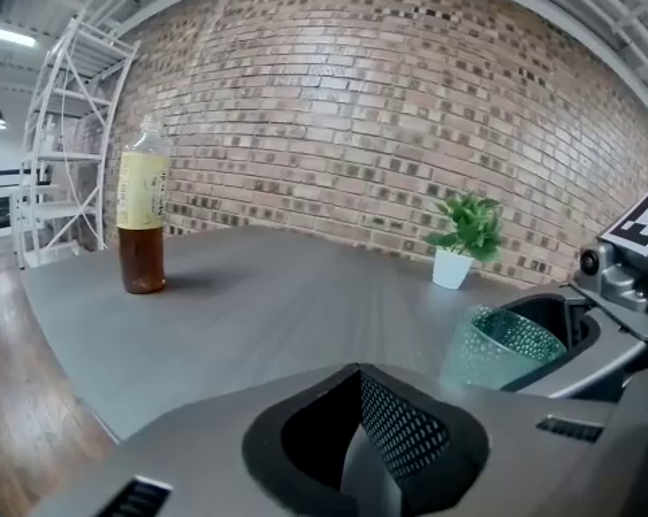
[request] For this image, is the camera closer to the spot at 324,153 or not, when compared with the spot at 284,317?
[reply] No.
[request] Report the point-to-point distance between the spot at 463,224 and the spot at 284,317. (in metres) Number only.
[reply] 0.458
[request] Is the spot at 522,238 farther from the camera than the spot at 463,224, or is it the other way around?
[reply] spot at 522,238
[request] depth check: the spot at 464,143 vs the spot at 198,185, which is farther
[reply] spot at 198,185
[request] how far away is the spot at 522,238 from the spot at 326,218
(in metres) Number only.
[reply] 0.860
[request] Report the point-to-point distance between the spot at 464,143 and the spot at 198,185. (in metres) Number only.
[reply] 1.218
